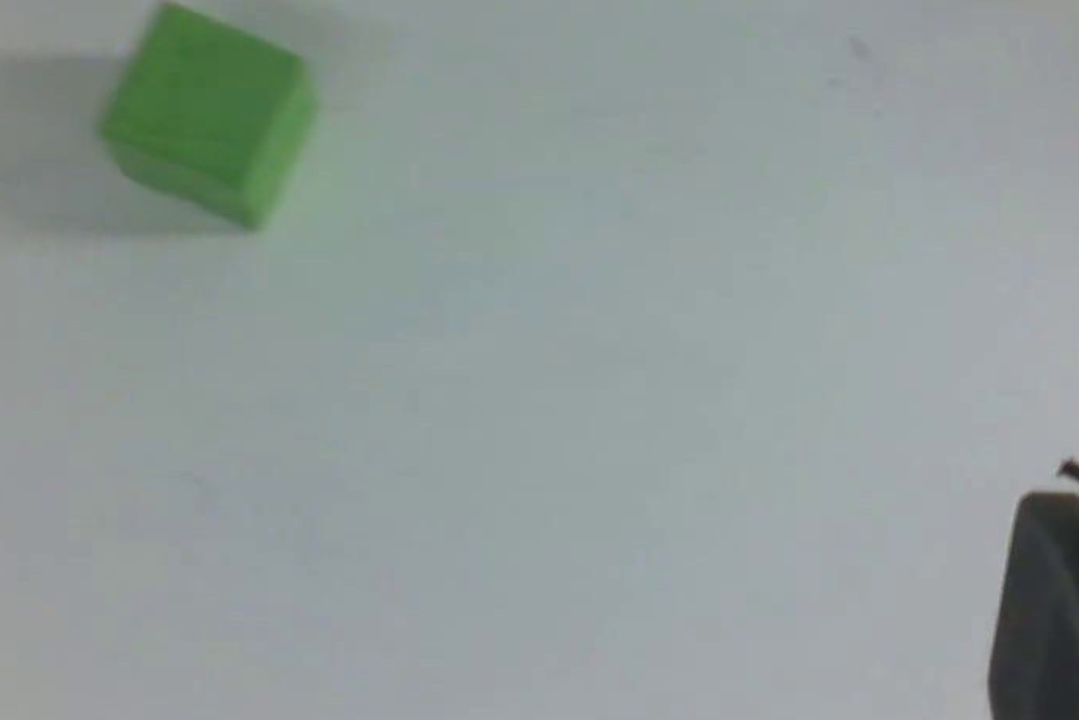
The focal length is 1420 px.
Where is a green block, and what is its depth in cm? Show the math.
Location: (206, 121)
Edge pixels: (174, 193), (246, 34)
Span in pixels = sqrt((246 - 174)**2 + (193 - 34)**2) = 175 px
Actual span ~ 3.9 cm
Depth = focal length * actual span / span in pixels = 1420 * 3.9 / 175 = 31.6 cm
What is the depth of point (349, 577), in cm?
31.4
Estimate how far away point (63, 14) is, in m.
0.34
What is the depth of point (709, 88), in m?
0.36
